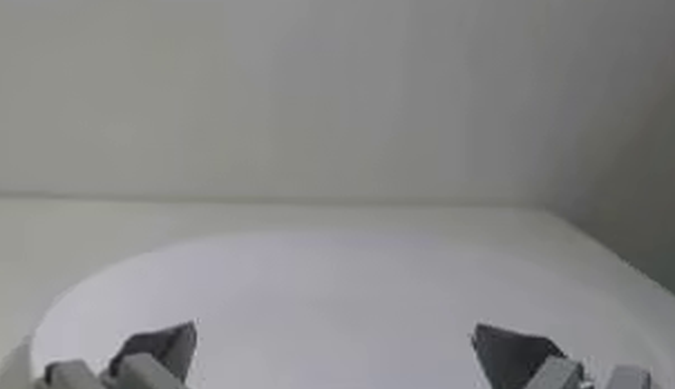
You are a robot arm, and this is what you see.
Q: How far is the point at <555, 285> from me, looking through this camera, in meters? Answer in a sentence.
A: The point at <555, 285> has a depth from the camera of 0.474 m.
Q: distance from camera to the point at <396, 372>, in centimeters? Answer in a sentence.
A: The point at <396, 372> lies at roughly 38.0 cm from the camera.
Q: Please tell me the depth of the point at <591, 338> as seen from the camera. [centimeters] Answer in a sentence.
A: The distance from the camera to the point at <591, 338> is 42.7 cm.
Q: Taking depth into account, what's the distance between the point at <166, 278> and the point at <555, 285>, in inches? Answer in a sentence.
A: In the real scene, the point at <166, 278> and the point at <555, 285> are separated by 9.5 in, point to point.
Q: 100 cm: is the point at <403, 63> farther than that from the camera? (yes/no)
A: No
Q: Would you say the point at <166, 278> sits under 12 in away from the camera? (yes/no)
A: No
